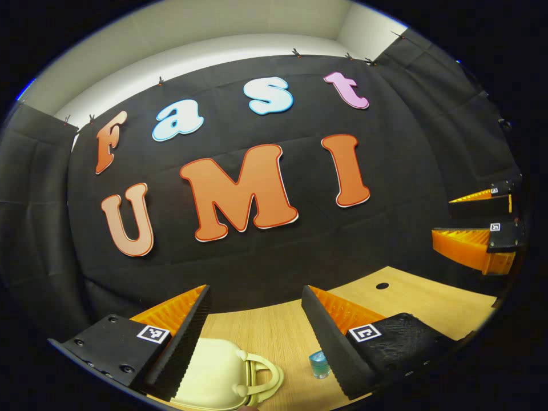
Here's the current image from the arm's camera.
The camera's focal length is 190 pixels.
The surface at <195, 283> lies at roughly 623 mm from the camera.
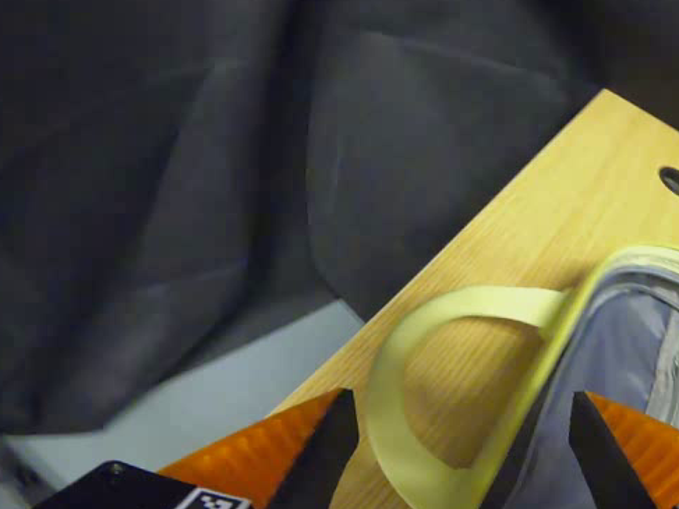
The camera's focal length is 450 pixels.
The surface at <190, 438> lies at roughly 908 mm from the camera.
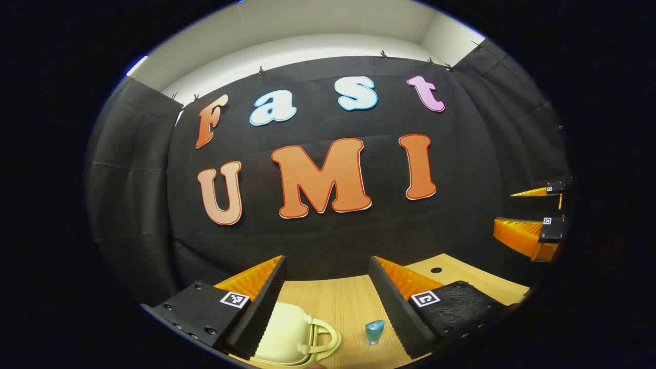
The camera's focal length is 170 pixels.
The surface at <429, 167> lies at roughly 658 mm from the camera.
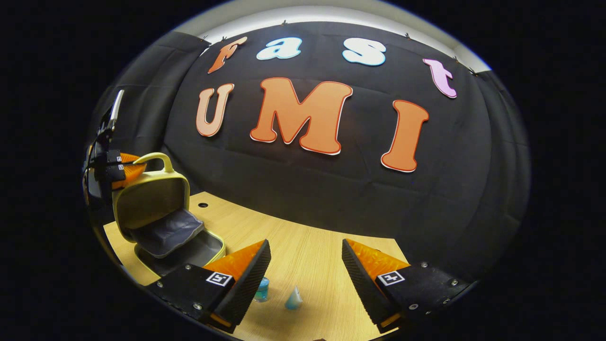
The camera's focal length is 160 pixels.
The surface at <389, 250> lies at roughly 472 mm from the camera.
